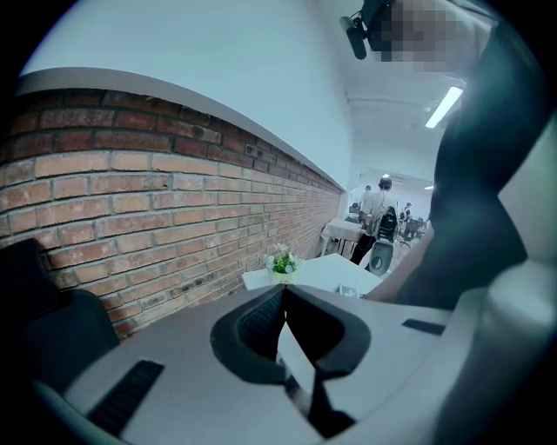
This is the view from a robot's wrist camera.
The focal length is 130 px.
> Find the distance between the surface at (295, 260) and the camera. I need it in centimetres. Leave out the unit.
61.3
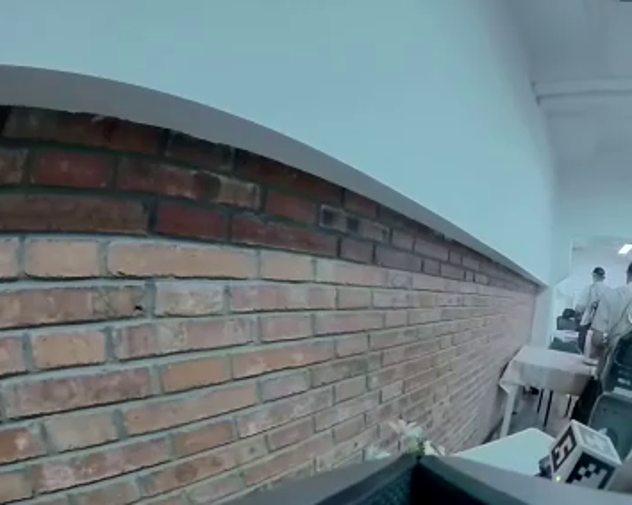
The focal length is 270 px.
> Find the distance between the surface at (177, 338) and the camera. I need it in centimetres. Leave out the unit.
41.8
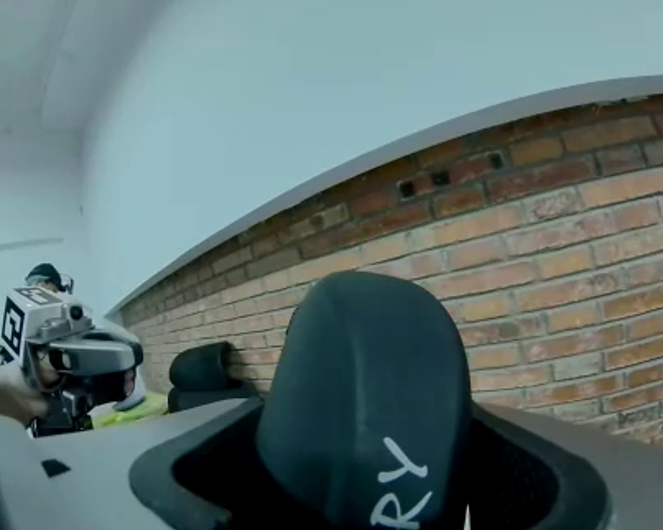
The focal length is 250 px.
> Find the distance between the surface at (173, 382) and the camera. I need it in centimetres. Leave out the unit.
90.4
